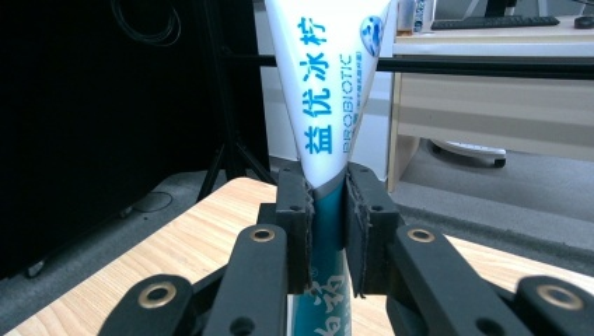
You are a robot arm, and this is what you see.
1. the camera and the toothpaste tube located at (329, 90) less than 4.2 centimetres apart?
No
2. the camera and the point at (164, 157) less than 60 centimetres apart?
No
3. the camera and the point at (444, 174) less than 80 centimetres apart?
No
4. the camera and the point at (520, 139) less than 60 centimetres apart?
No
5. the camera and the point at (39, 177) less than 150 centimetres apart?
Yes
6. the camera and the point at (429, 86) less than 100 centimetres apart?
No
